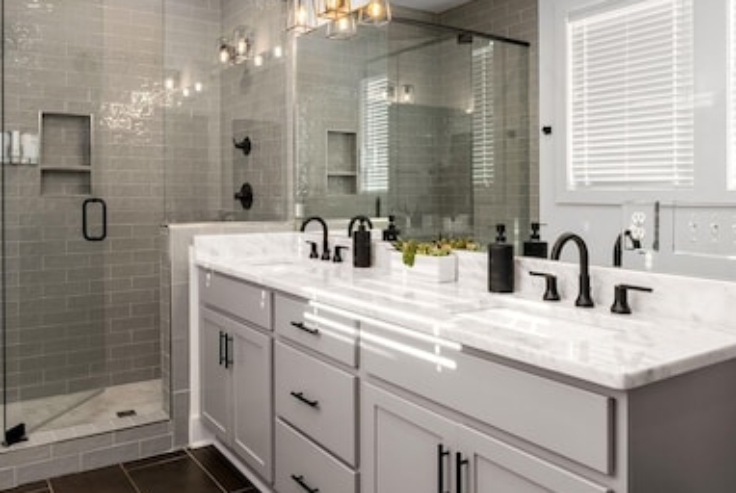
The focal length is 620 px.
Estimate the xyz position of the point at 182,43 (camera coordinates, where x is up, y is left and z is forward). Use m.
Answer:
(1.20, 1.10, 3.47)

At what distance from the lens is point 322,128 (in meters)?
3.14

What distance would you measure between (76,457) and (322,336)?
59.0 inches

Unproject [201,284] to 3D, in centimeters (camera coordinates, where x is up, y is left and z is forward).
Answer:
(-18, 82, 299)

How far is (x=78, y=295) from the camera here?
3.04 meters

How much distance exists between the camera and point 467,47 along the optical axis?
2.35 m

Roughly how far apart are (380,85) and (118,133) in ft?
4.65

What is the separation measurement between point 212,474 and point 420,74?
197 cm

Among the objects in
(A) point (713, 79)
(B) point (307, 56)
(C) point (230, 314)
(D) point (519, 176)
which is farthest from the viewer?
(B) point (307, 56)

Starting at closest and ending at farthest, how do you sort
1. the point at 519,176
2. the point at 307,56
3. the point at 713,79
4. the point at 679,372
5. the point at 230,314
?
the point at 679,372
the point at 713,79
the point at 519,176
the point at 230,314
the point at 307,56

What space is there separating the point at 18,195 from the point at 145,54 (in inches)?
40.9

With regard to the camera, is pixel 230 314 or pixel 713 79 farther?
pixel 230 314

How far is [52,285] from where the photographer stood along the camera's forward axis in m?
2.94

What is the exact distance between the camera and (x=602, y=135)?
1927 mm

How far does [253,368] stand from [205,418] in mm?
687

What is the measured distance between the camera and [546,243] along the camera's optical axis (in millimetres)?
2109

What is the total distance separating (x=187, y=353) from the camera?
10.1 feet

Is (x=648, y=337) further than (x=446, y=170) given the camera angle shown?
No

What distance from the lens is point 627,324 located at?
1.72m

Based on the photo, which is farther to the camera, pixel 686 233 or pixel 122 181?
pixel 122 181

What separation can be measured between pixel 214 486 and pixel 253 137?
6.06 ft

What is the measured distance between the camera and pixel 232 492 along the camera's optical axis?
2626 mm

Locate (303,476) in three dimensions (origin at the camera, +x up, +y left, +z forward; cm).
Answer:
(-79, 24, 223)
